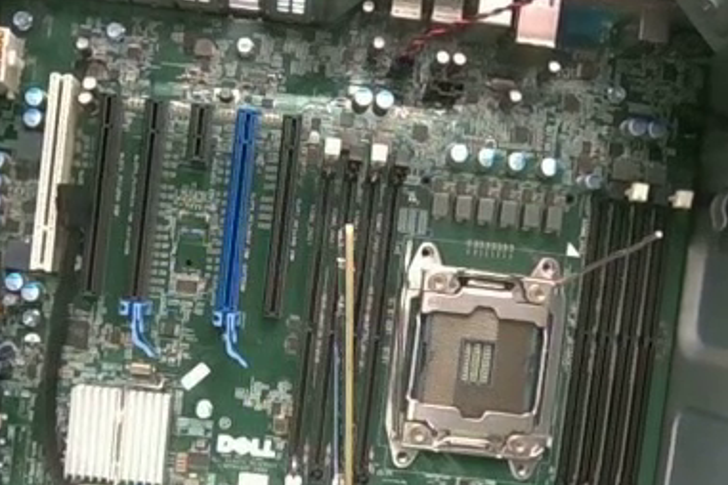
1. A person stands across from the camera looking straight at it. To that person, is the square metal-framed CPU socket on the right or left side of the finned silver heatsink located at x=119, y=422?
left
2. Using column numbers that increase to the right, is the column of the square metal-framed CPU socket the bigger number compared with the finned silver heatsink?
yes
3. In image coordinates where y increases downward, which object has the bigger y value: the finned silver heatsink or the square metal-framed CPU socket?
the finned silver heatsink
